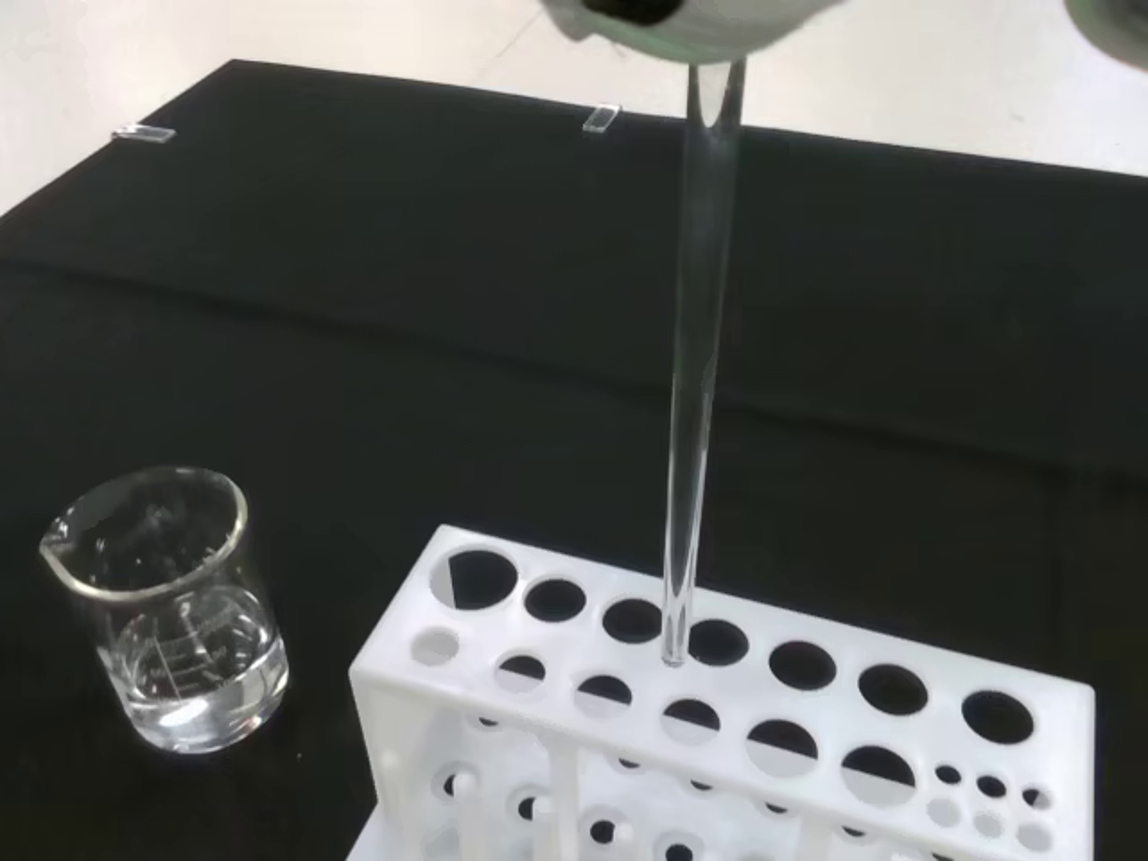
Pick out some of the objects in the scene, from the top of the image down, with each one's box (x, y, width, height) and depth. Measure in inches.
clear glass beaker: [39, 466, 250, 287], 17.6 in
white plastic test tube rack: [350, 527, 744, 334], 13.7 in

